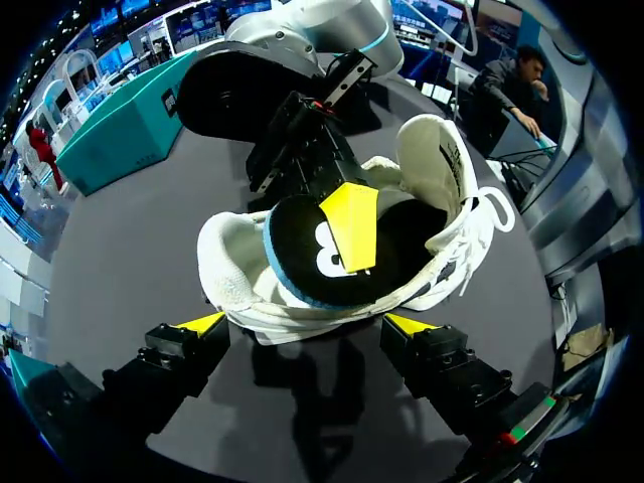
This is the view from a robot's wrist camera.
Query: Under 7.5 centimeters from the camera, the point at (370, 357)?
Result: Nope
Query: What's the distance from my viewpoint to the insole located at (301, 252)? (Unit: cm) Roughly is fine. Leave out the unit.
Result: 9
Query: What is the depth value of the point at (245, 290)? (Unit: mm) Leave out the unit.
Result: 101
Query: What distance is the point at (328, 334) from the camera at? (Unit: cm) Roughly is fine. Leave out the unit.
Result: 18
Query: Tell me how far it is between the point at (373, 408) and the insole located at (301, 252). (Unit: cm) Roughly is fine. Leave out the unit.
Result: 17
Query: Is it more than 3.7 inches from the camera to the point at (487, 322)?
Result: Yep
